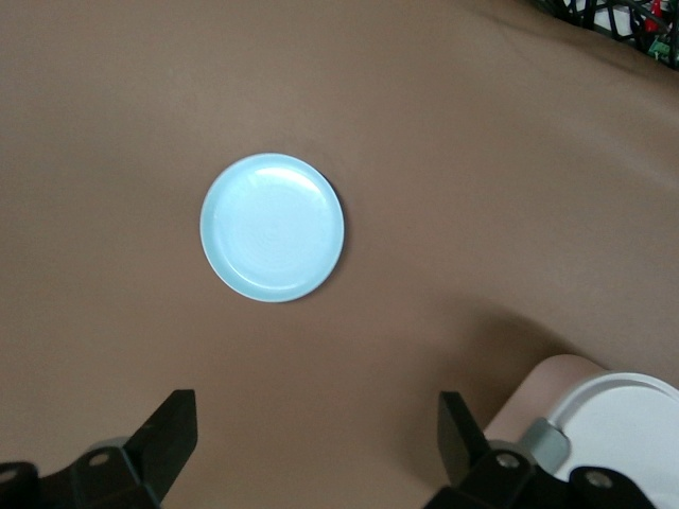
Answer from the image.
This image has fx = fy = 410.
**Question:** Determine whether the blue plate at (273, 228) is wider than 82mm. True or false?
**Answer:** true

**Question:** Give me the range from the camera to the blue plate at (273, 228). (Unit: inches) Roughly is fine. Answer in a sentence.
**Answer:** Looking through the camera, the blue plate at (273, 228) is about 21in away.

